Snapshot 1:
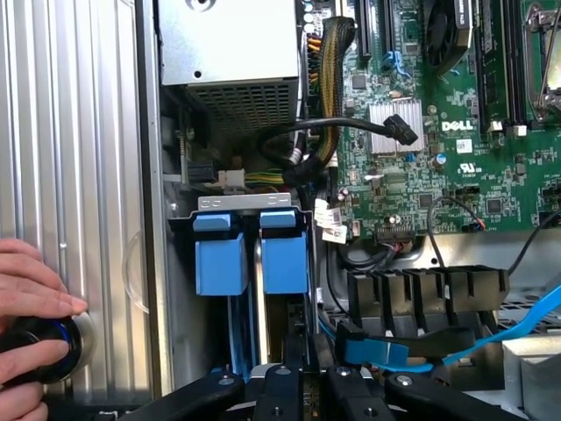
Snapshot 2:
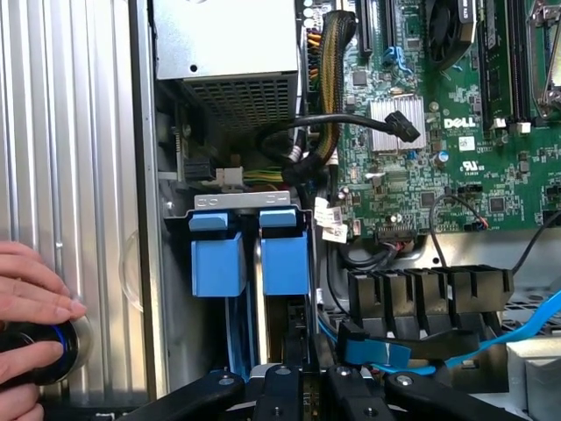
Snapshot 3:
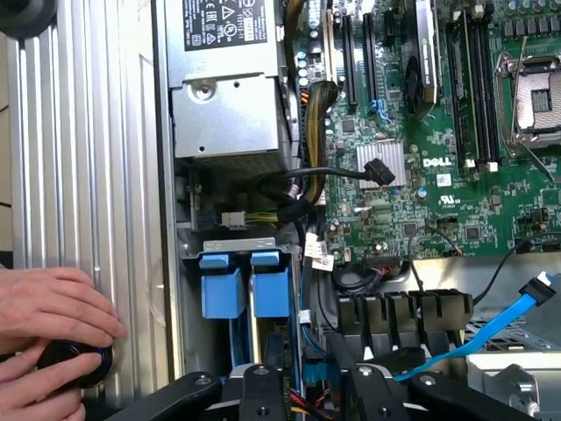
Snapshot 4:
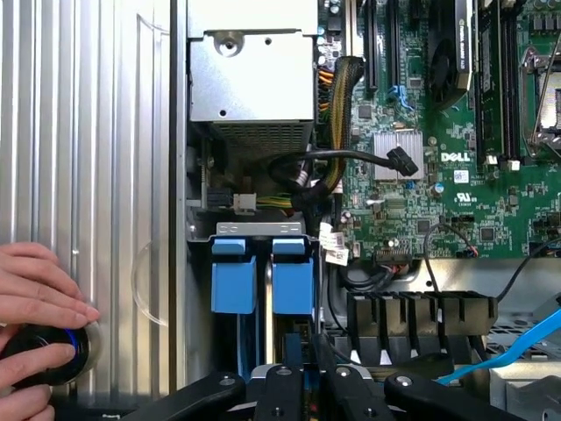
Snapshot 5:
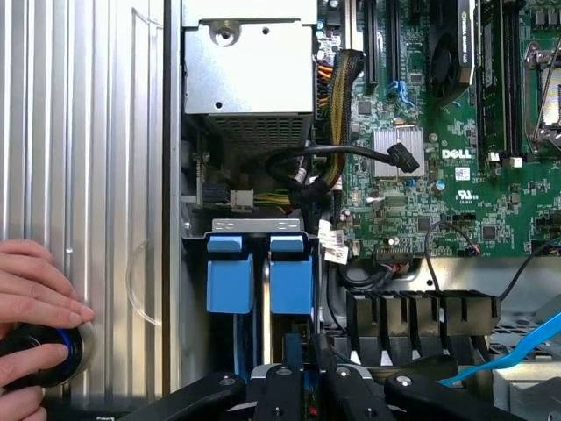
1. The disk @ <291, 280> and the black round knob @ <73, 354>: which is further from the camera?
black round knob
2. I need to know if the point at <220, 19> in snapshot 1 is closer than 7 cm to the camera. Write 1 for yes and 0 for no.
0
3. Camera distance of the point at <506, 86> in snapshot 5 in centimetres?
30.7
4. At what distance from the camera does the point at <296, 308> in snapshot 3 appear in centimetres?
21.4
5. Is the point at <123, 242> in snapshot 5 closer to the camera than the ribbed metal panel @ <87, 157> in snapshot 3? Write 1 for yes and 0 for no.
1
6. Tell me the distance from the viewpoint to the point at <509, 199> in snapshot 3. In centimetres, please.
32.9
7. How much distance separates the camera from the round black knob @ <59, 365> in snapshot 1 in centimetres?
29.8
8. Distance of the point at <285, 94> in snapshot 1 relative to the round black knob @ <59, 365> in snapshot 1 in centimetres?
30.0
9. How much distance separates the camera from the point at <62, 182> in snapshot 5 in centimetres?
34.2
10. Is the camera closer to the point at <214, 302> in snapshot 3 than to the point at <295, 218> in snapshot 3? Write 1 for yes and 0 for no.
1
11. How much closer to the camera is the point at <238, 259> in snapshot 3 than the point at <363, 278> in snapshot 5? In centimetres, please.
9.8
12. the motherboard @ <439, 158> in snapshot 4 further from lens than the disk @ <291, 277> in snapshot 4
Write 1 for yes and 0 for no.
1
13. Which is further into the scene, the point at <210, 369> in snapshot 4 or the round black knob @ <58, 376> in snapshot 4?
round black knob @ <58, 376> in snapshot 4
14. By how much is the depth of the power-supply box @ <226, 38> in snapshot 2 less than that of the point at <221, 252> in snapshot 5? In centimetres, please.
2.4
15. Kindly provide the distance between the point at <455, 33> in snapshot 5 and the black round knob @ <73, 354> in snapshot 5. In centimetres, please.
41.1
